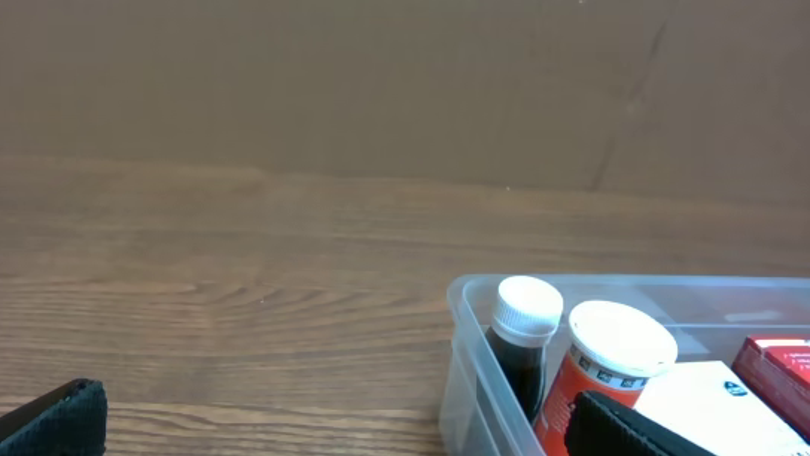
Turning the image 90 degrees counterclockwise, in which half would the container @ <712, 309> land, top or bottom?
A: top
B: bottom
A
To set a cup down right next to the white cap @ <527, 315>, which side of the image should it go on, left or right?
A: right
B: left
A
